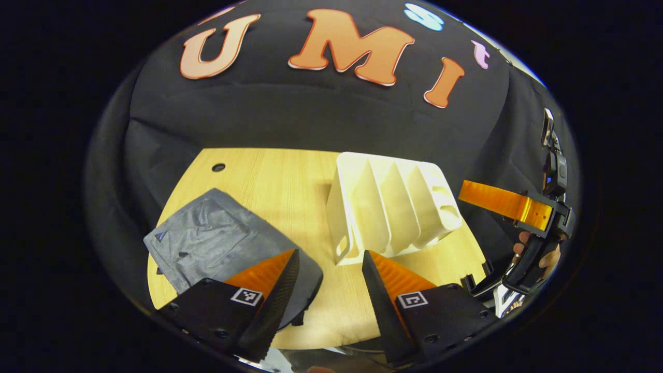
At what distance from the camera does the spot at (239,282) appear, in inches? 3.0 in
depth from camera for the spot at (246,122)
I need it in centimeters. 52.4 cm
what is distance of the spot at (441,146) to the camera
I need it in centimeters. 76.6 cm
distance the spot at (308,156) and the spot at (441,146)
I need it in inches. 29.1 in
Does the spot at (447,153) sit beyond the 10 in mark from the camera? Yep
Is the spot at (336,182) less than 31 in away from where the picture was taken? Yep
